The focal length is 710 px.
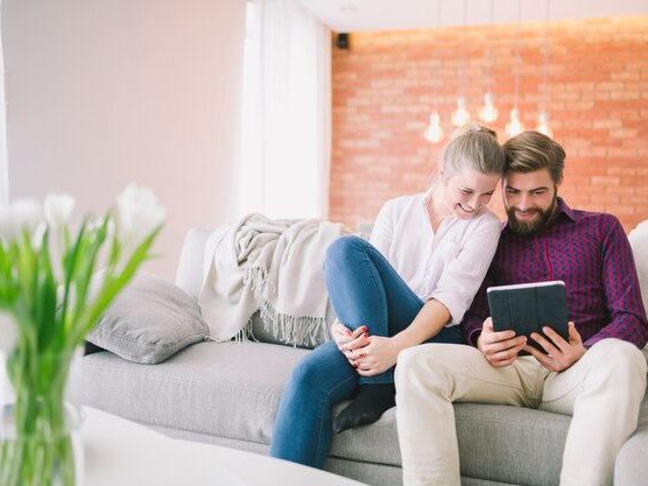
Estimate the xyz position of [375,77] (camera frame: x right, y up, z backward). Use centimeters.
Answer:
(48, 153, -654)

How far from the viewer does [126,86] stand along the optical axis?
397 centimetres

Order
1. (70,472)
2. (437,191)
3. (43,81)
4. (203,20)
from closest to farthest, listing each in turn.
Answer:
(70,472)
(437,191)
(43,81)
(203,20)

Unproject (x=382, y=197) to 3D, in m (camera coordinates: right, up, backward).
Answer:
(0.55, 0.42, -6.61)

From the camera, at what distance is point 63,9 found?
345 centimetres

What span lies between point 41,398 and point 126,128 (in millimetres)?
3447

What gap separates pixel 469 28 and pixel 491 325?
497 cm

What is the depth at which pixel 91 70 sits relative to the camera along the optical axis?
145 inches

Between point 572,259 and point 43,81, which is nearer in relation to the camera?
point 572,259

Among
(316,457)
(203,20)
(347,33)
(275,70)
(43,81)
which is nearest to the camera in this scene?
(316,457)

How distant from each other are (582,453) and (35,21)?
2981mm

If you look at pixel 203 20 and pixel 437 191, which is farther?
pixel 203 20

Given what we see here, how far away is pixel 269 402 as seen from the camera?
1900 mm

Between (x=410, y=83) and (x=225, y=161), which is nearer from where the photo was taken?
(x=225, y=161)

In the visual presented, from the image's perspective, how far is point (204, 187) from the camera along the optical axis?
15.7ft

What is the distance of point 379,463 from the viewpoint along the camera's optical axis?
176 centimetres

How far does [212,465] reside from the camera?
45.5 inches

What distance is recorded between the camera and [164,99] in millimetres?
4334

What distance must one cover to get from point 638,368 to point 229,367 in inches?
43.1

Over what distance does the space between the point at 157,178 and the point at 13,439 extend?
12.0 feet

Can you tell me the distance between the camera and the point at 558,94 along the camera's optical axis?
597 cm

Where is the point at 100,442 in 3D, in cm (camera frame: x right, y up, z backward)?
(-38, -34, -121)

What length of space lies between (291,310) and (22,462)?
163cm
